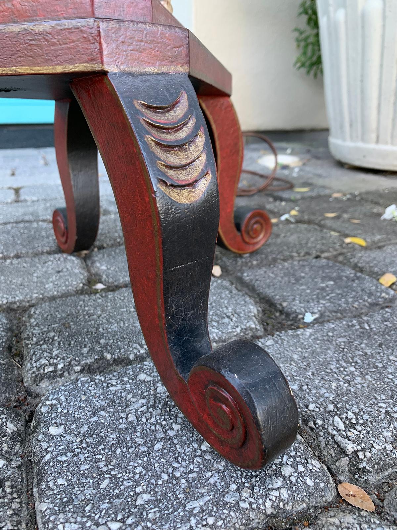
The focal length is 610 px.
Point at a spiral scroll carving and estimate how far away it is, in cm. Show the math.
Location: (225, 416)
Opposite edges: (210, 385), (240, 447)
Apparent size = √((240 − 210)² + (447 − 385)²) = 69 px
Real size ≈ 3.9 cm
Distance from the camera = focal length × real size / apparent size = 610 × 3.9 / 69 = 34.5 cm
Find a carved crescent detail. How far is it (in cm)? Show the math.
Location: (179, 154)
Opposite edges: (162, 105), (193, 202)
Apparent size = √((193 − 162)² + (202 − 105)²) = 102 px
Real size ≈ 5.9 cm
Distance from the camera = focal length × real size / apparent size = 610 × 5.9 / 102 = 35.3 cm
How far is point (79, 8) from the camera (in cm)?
34.7
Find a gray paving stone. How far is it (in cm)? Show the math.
Location: (112, 334)
Opposite edges: (25, 348), (256, 308)
Apparent size = √((256 − 25)² + (348 − 308)²) = 234 px
Real size ≈ 20.4 cm
Distance from the camera = focal length × real size / apparent size = 610 × 20.4 / 234 = 53.2 cm
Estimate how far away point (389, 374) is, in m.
0.466
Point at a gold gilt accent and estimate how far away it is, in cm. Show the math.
Location: (178, 150)
Opposite edges: (153, 152), (203, 147)
Apparent size = √((203 − 153)² + (152 − 147)²) = 50 px
Real size ≈ 3.0 cm
Distance from the camera = focal length × real size / apparent size = 610 × 3.0 / 50 = 36.6 cm
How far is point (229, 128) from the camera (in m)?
0.611
